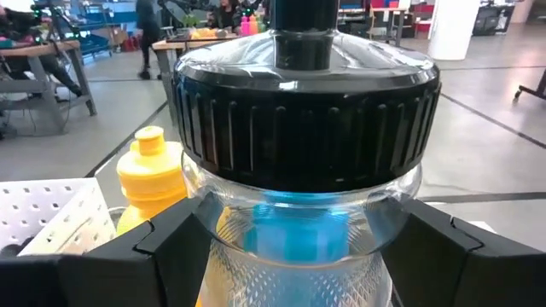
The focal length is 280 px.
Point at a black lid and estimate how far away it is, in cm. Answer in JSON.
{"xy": [305, 102], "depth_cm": 5.1}
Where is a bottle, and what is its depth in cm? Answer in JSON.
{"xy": [305, 124], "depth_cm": 5.3}
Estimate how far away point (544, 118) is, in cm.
286.8
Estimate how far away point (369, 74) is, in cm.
5.5
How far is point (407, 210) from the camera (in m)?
0.078
